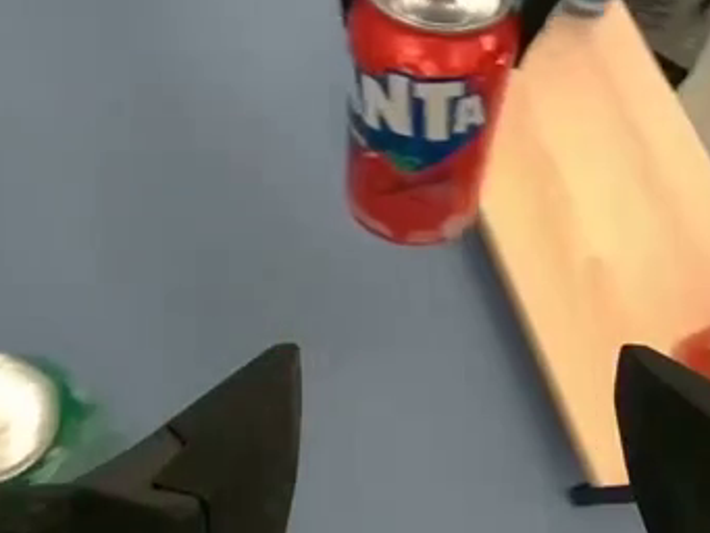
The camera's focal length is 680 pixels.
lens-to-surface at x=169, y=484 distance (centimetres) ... 6
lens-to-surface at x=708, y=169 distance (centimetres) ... 50
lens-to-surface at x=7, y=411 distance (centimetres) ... 30
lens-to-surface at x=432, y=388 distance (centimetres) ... 45
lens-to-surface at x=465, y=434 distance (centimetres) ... 44
